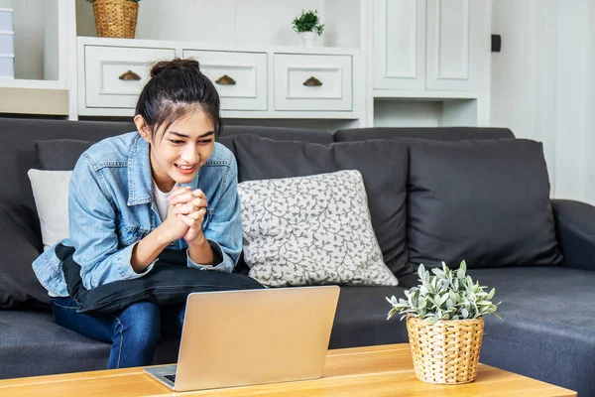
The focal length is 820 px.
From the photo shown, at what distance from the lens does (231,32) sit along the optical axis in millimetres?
3641

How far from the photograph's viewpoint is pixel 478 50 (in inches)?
144

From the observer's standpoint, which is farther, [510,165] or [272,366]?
[510,165]

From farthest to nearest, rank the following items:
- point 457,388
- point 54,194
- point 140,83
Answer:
point 140,83, point 54,194, point 457,388

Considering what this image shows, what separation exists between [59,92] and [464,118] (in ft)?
5.94

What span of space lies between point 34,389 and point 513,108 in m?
3.05

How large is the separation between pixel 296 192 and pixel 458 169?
1.99 feet

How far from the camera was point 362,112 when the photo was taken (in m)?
3.41

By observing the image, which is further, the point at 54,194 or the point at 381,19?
the point at 381,19

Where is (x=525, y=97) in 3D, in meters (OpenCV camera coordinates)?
(1.05, -0.47, 3.80)

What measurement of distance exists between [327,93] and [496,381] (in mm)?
2157

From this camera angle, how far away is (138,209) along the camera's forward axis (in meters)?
1.72

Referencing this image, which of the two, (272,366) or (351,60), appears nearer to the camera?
(272,366)

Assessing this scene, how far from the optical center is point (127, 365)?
61.2 inches

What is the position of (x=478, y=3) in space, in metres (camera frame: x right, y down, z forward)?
(0.81, -0.87, 3.66)

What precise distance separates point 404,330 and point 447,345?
75 centimetres

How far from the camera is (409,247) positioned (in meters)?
2.57

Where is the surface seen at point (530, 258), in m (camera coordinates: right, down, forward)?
(0.75, 0.19, 2.64)

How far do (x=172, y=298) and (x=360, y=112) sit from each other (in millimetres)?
1923

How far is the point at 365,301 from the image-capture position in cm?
209

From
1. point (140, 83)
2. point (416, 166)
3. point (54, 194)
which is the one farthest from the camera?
point (140, 83)

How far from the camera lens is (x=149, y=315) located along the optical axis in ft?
5.22

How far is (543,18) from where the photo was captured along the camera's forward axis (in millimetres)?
3750
